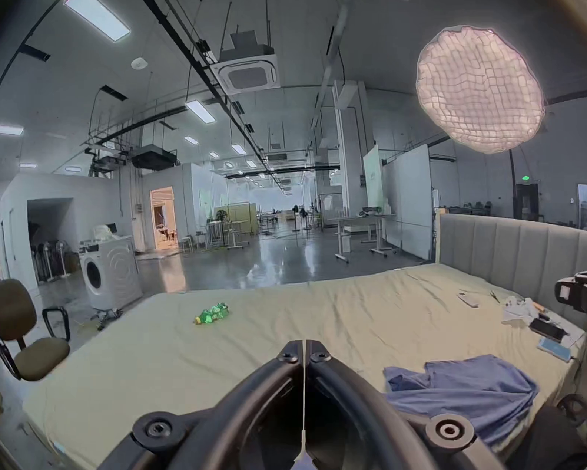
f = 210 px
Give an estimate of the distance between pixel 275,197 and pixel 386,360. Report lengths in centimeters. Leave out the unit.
751.0
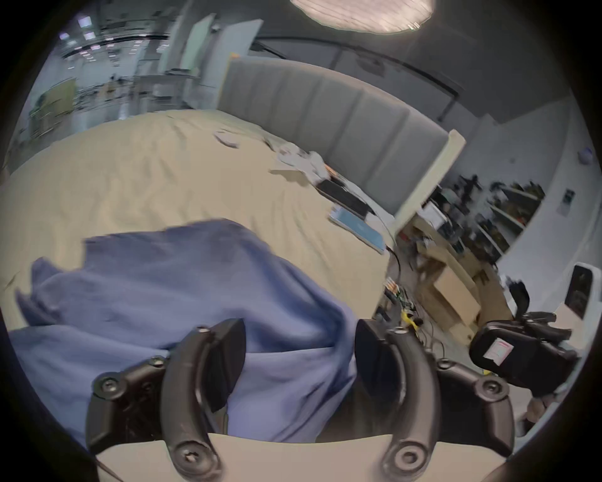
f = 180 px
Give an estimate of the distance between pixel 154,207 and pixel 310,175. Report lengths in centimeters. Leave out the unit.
39.3
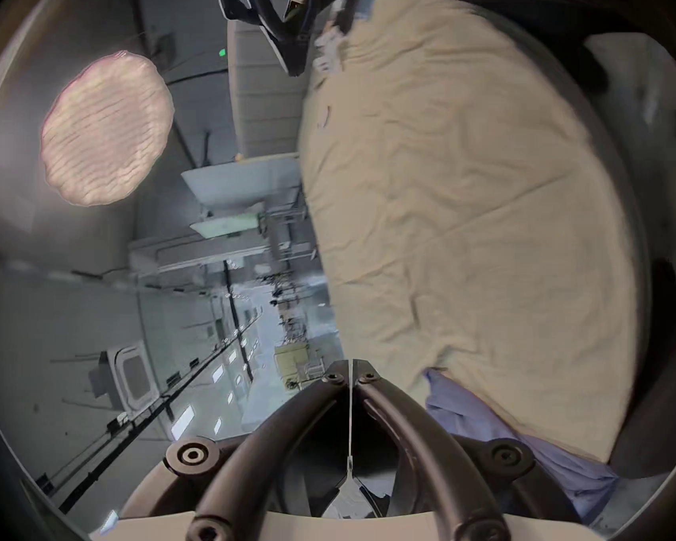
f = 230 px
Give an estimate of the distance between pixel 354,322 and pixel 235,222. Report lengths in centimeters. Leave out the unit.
401.8
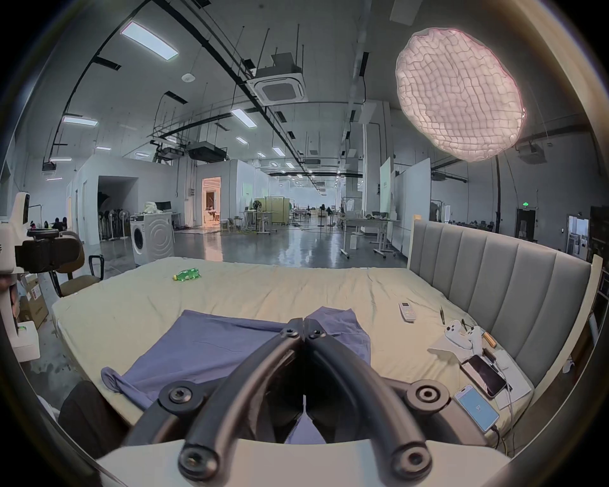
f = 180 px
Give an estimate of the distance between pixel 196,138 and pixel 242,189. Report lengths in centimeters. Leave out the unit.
328.4
